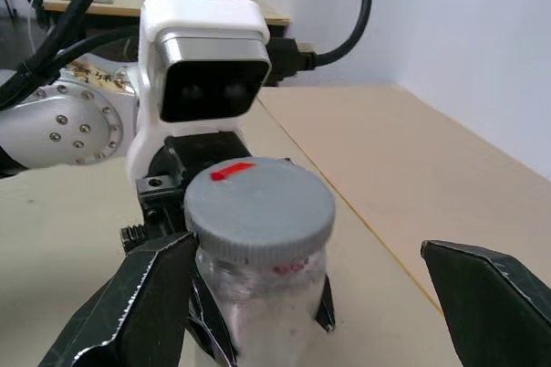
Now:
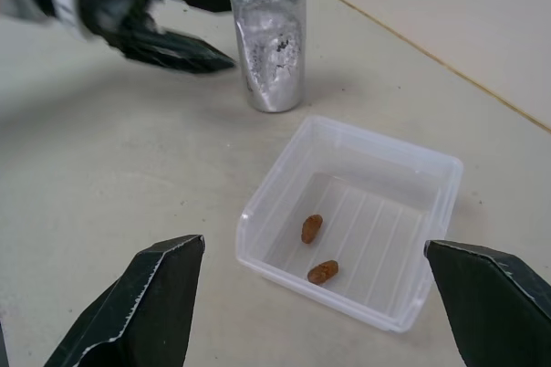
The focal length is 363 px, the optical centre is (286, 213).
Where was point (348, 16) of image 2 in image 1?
[365, 247]
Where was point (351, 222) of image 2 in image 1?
out of view
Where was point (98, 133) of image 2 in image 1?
hidden
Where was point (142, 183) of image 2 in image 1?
out of view
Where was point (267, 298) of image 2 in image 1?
out of view
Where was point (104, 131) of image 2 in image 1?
hidden
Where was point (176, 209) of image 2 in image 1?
out of view
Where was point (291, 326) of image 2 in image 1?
out of view
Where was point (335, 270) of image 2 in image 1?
out of view
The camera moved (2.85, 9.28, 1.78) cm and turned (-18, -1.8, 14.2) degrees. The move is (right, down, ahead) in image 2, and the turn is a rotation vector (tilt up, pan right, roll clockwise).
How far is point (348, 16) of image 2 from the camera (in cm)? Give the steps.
In image 1: (365, 247)
Lens distortion: small
Corrected for the turn = (365, 247) rotated by (18, 1.8, -14.2) degrees = (371, 110)
Disparity in y = 110 - 16 = 94 px
Pixels from centre = 110 - 213 = -103 px
Depth = (focal length * move down - pixels from centre * move ahead) / disparity = (363 * 9.28 - (-103) * 1.78) / 94 = (3368.64 - (-183.34)) / 94 = 3551.98 / 94 = 37.8 cm
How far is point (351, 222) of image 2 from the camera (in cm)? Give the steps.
In image 1: out of view, so can't triangulate
Depth by eye ~ 23.7 cm
